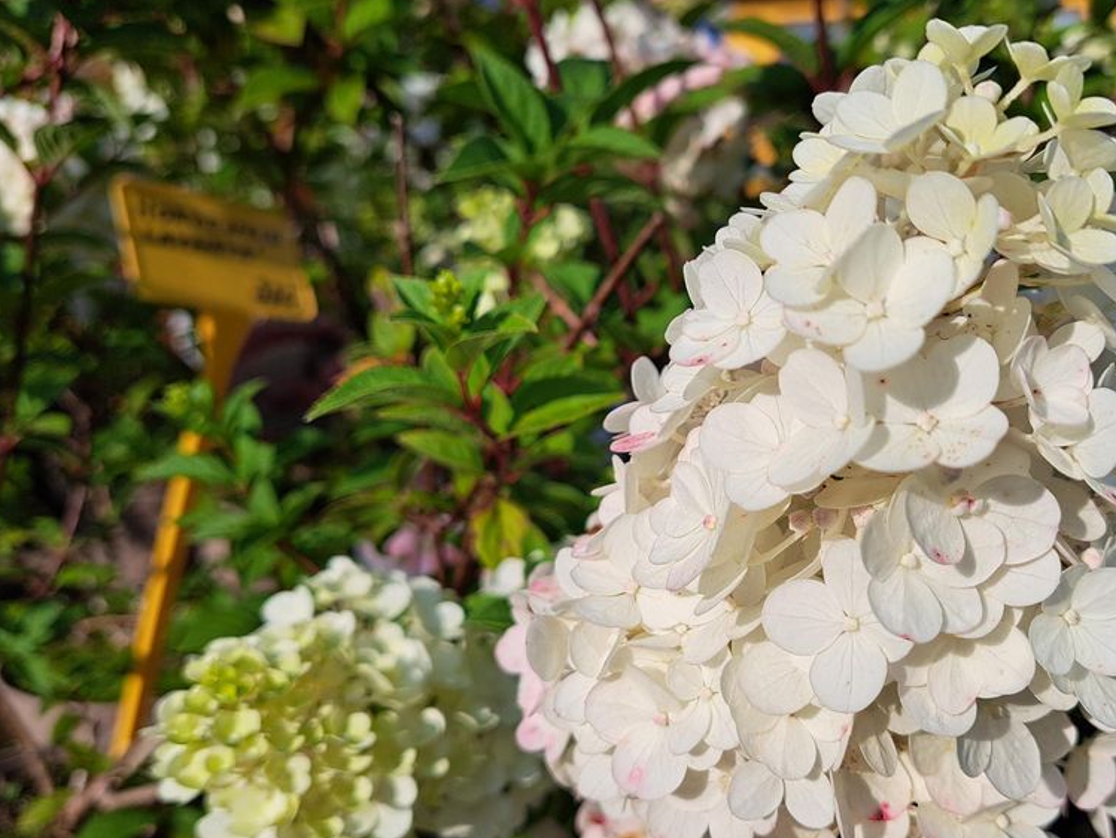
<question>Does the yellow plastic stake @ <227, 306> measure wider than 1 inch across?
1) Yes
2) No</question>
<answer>1</answer>
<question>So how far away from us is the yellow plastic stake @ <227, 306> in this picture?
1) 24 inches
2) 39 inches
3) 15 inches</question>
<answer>1</answer>
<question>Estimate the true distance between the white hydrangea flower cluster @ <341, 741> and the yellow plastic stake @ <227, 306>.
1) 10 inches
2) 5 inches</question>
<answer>1</answer>
